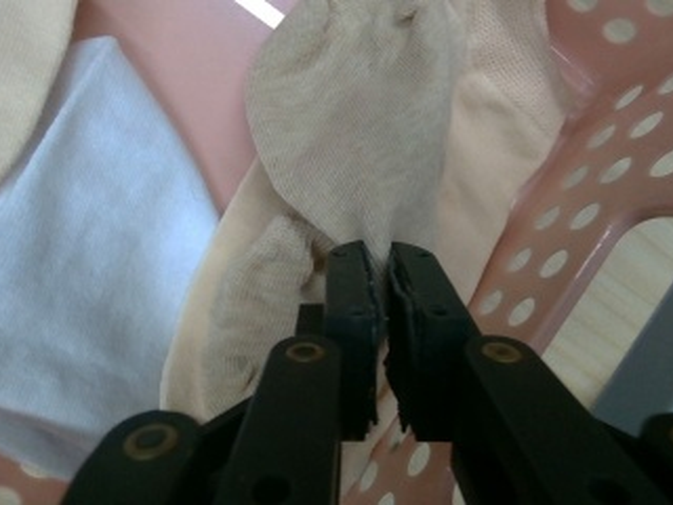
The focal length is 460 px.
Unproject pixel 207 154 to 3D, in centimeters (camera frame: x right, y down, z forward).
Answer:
(-3.9, -3.0, 13.9)

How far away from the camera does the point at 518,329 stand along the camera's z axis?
0.374 feet

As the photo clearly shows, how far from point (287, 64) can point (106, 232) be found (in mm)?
66

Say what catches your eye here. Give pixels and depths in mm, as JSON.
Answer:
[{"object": "white cloth", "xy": [70, 240], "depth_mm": 112}, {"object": "beige sock", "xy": [354, 127], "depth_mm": 106}]

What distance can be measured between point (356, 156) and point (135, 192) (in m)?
0.062

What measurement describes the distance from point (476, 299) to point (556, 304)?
35 millimetres

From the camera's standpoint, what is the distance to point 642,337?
8.3 cm

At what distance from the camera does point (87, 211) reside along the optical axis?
11.5cm

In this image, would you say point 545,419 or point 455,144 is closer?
point 545,419

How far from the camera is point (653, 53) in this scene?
13.1 centimetres

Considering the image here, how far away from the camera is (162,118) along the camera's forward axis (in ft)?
0.423

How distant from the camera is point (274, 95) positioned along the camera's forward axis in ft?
0.382

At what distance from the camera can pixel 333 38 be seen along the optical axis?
12.3 centimetres

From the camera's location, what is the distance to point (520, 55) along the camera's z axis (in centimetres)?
13.8

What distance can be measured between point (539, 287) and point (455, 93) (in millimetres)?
65

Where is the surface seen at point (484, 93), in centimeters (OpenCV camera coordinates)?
(4.6, -4.9, 14.2)

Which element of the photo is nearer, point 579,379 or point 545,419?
point 545,419

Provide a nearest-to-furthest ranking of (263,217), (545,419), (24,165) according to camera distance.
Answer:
(545,419) → (24,165) → (263,217)
